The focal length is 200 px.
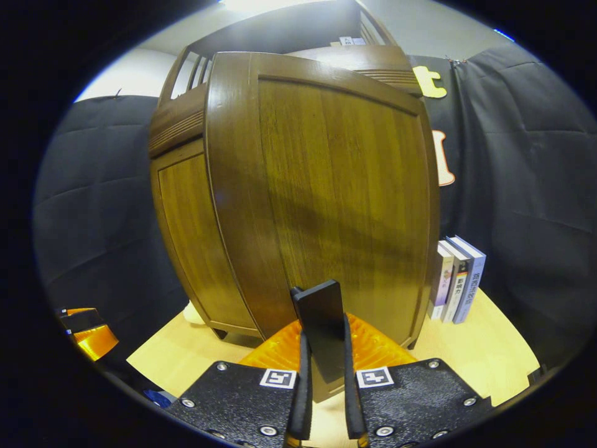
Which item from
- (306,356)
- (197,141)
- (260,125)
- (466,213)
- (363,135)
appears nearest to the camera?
(306,356)

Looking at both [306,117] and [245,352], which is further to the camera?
[245,352]

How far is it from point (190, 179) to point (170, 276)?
44.73 inches

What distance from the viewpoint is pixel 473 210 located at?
2.243ft

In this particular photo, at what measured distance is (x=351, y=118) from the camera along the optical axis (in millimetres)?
166

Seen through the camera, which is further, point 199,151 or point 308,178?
point 199,151

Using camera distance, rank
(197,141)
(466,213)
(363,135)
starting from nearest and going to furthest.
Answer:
1. (363,135)
2. (197,141)
3. (466,213)

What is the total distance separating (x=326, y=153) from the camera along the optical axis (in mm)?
163

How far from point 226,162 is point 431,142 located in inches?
10.47

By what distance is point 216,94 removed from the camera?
10.9 cm

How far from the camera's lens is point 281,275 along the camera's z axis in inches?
6.38

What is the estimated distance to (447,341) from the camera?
316 mm

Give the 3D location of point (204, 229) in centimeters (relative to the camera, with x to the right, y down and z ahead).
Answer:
(-18.4, 1.2, 35.6)

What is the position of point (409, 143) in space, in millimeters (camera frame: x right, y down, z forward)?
(136, -119, 205)

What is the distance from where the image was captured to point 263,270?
0.155 metres

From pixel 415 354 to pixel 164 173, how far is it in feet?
2.457

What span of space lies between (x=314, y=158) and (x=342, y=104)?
7.5cm

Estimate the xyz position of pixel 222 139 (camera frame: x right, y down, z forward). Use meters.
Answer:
(-0.057, -0.069, 0.125)

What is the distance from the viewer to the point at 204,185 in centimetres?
32.3

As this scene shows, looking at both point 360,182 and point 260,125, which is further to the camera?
point 360,182

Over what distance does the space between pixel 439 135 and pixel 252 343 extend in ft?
3.983

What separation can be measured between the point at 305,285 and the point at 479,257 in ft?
1.351

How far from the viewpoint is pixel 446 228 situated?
784 millimetres
